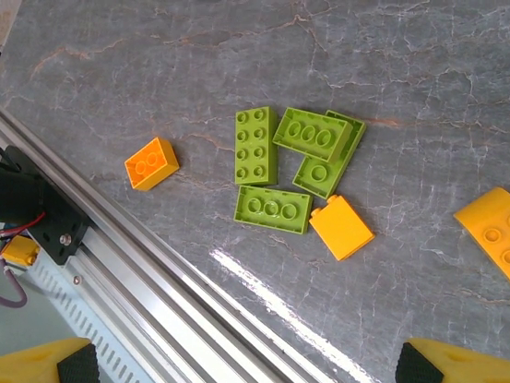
Q1. A scan reads the image's pixels row by row starting from the bottom. Which does it reach first, the lime green lego @ (318, 136) or the green brick @ (269, 208)?
A: the green brick
B: the lime green lego
A1. A

Q2. Nudging the lime green lego @ (318, 136) sideways with fingers on its left side in the camera's view: away from the gripper or toward the gripper?
A: away from the gripper
B: toward the gripper
A2. A

